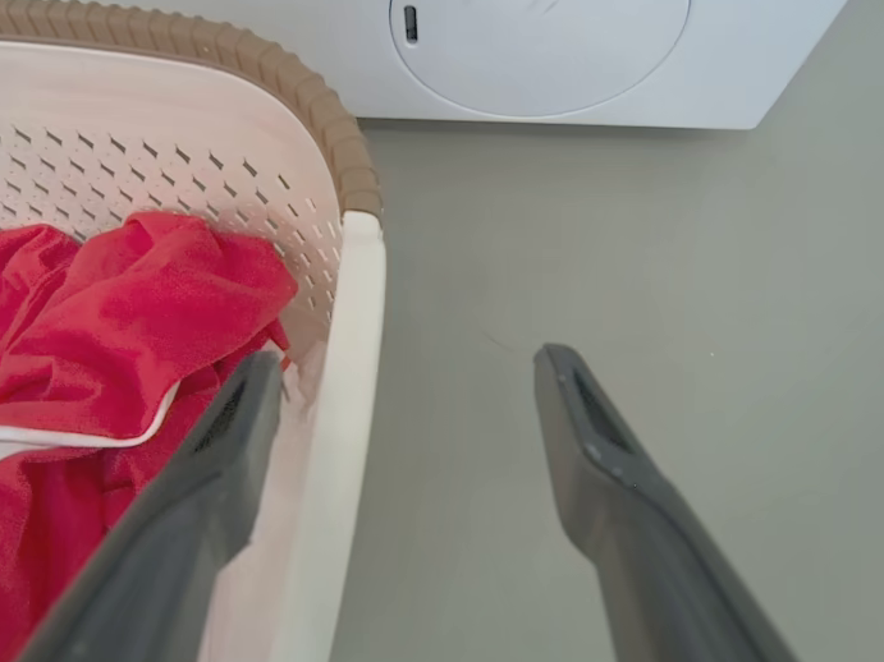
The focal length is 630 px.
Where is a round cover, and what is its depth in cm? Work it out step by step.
Pixel: (539, 4)
Edges: (390, 4), (690, 4)
Size in the image = 690 - 390 = 300 px
Actual size: about 10.4 cm
Depth = focal length * actual size / size in the image = 630 * 10.4 / 300 = 21.8 cm
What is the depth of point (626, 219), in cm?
28.1
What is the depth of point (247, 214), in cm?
21.6
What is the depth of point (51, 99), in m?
0.194
